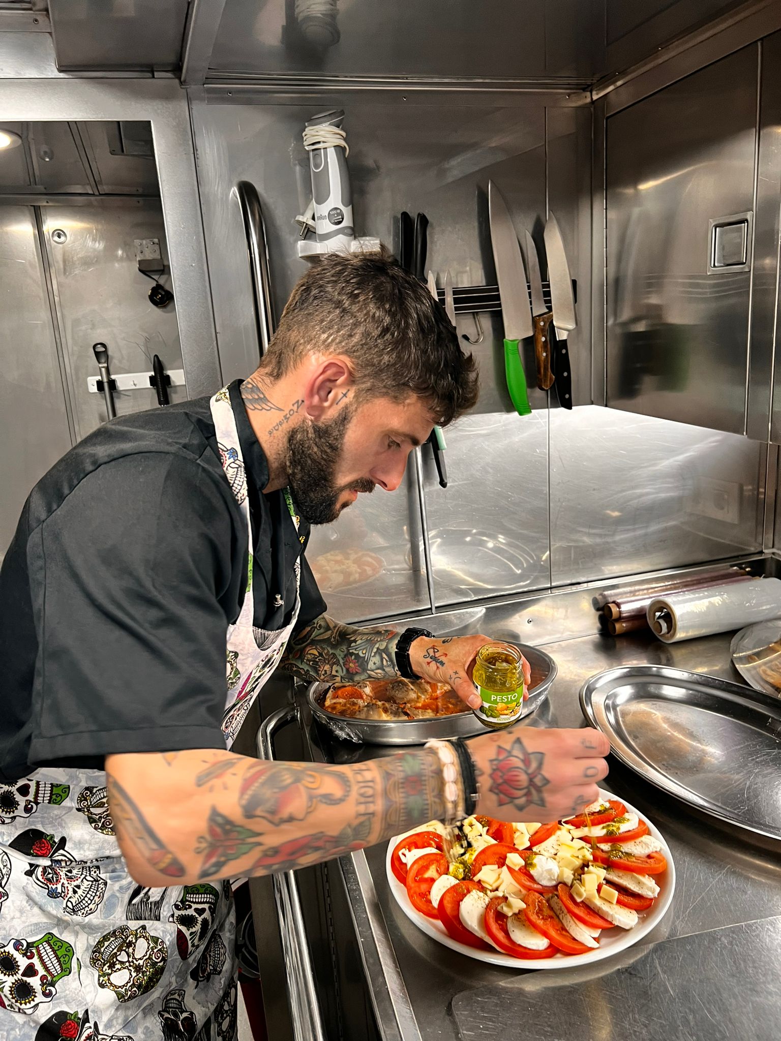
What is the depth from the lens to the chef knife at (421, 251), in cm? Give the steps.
Edge pixels: (422, 212), (419, 279)
Actual size across the line of sight ~ 14.2 cm
Size in pixels = sqrt((422 - 419)**2 + (279 - 212)**2) = 67 px
Focal length ~ 750 px
Distance from the camera = focal length * actual size / size in pixels = 750 * 14.2 / 67 = 159.0 cm
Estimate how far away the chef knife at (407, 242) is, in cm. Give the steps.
Edge pixels: (406, 211), (406, 270)
Actual size across the line of sight ~ 12.5 cm
Size in pixels = 270 - 211 = 59 px
Distance from the camera = focal length * actual size / size in pixels = 750 * 12.5 / 59 = 158.9 cm
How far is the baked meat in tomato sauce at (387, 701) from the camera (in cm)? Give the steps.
Edge pixels: (322, 706), (462, 700)
Actual size across the line of sight ~ 25.7 cm
Size in pixels = sqrt((462 - 322)**2 + (706 - 700)**2) = 140 px
Distance from the camera = focal length * actual size / size in pixels = 750 * 25.7 / 140 = 137.7 cm
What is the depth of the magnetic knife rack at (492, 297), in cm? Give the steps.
Edge pixels: (442, 303), (577, 294)
Actual size across the line of sight ~ 29.8 cm
Size in pixels = sqrt((577 - 442)**2 + (303 - 294)**2) = 135 px
Distance from the camera = focal length * actual size / size in pixels = 750 * 29.8 / 135 = 165.6 cm
